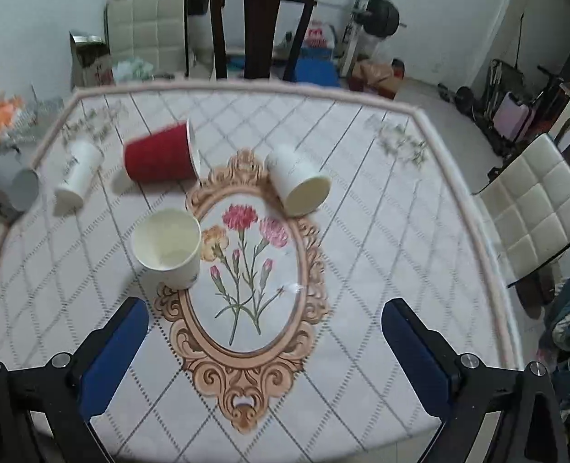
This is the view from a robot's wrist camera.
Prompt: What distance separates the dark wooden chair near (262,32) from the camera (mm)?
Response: 953

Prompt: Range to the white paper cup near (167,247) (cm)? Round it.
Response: 29

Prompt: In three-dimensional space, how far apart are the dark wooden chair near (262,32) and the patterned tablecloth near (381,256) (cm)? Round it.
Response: 104

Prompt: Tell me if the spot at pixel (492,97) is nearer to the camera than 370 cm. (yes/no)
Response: Yes

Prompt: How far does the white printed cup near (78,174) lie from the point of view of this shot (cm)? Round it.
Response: 33

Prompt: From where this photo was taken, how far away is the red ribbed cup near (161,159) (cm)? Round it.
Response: 35

